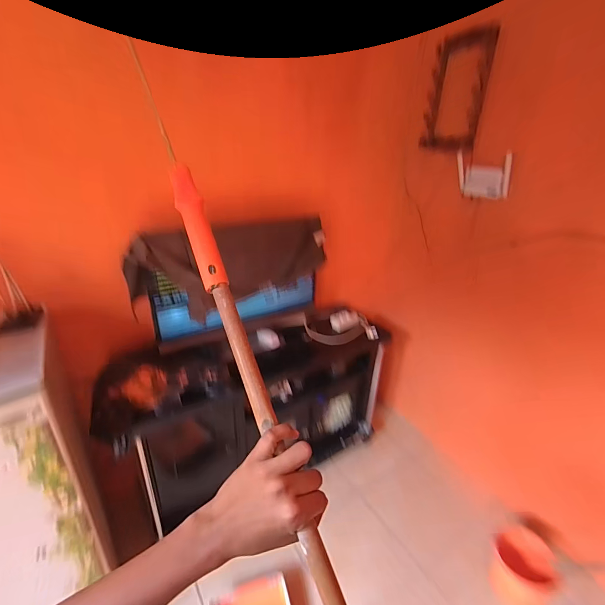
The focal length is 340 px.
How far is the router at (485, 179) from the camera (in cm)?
136.4
